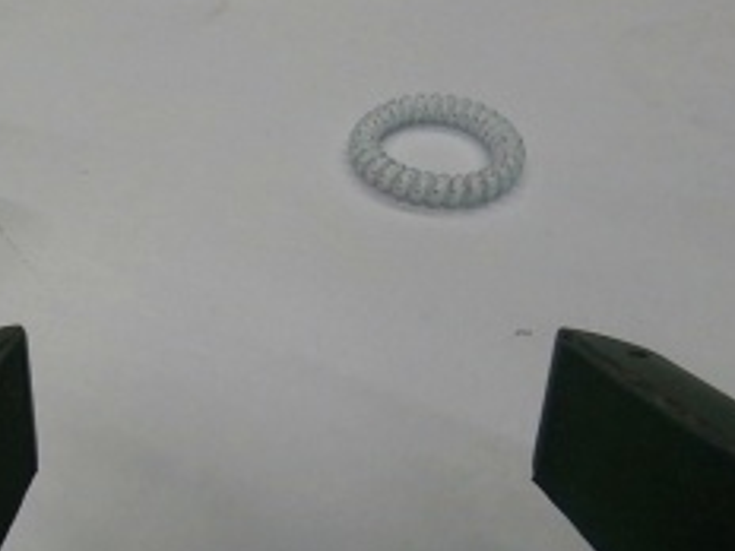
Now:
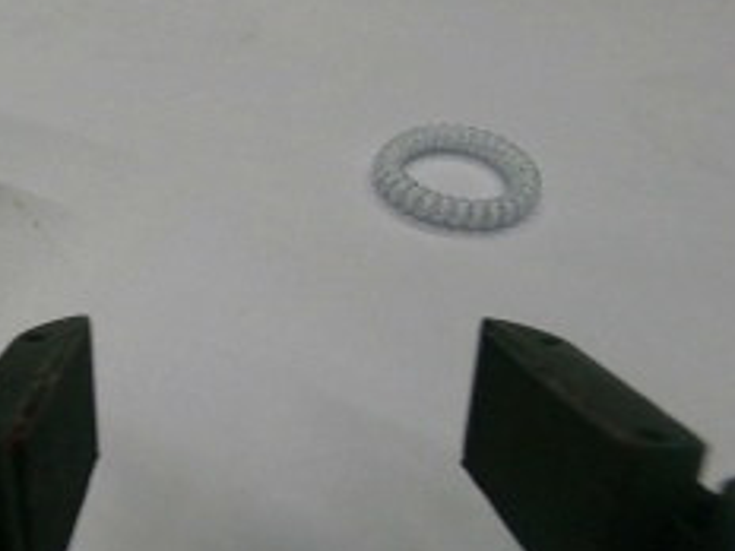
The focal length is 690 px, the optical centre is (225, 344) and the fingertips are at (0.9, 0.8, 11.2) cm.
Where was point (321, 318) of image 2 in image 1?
[298, 312]
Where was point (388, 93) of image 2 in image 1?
[362, 64]
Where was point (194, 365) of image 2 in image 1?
[165, 371]
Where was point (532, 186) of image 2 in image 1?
[515, 156]
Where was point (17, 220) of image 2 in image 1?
out of view
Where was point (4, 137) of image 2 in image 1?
out of view
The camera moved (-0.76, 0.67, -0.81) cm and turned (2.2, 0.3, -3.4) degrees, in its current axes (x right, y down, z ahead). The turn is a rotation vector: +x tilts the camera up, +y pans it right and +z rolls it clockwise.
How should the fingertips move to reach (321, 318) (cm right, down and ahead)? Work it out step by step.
Same point in image 1: (298, 312)
Lens distortion: small
With the camera's turn undone = (298, 312) rotated by (-2.2, -0.3, 3.4) degrees = (295, 343)
Shift in x = 295 − 321 = -26 px
Pixels from centre = 295 − 225 = 70 px
Depth = (focal length × move right − pixels from centre × move ahead) / shift = (690 × (-0.76) − 70 × (-0.81)) / (-26) = (-524.4 − (-56.7)) / (-26) = -467.7 / (-26) = 18.0 cm
Right of the camera = (x − centre x) × depth / focal length = (321 − 225) × 18.0 / 690 = 2.5 cm
Down from the camera = (y − centre y) × depth / focal length = (318 − 344) × 18.0 / 690 = -0.7 cm
From the fingertips = (right, down, depth) − fingertips = (2.5, -0.7, 18.0) − (0.9, 0.8, 11.2) = (1.6, -1.5, 6.8) cm
Would closing now pinch that exact spot? no
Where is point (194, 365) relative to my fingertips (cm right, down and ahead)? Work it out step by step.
Same point in image 1: (165, 371)
Lens distortion: small
With the camera's turn undone = (165, 371) rotated by (-2.2, -0.3, 3.4) degrees = (159, 394)
Shift in x = 159 − 194 = -35 px
Pixels from centre = 159 − 225 = -66 px
Depth = (focal length × move right − pixels from centre × move ahead) / shift = (690 × (-0.76) − (-66) × (-0.81)) / (-35) = (-524.4 − 53.46) / (-35) = -577.86 / (-35) = 16.5 cm
Right of the camera = (x − centre x) × depth / focal length = (194 − 225) × 16.5 / 690 = -0.7 cm
Down from the camera = (y − centre y) × depth / focal length = (365 − 344) × 16.5 / 690 = 0.5 cm
From the fingertips = (right, down, depth) − fingertips = (-0.7, 0.5, 16.5) − (0.9, 0.8, 11.2) = (-1.6, -0.3, 5.3) cm
Would closing now pinch that exact spot? no
